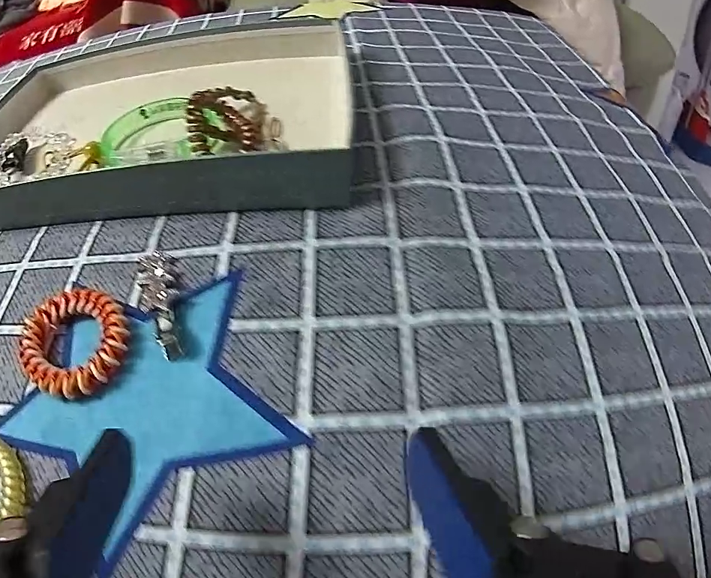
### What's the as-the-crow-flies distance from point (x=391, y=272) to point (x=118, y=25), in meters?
0.989m

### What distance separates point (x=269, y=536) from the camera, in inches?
5.1in

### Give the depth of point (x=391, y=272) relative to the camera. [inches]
8.0in

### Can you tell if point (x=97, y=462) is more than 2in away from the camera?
yes

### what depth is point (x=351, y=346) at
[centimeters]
17.8cm

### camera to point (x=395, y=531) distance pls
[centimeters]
13.3cm

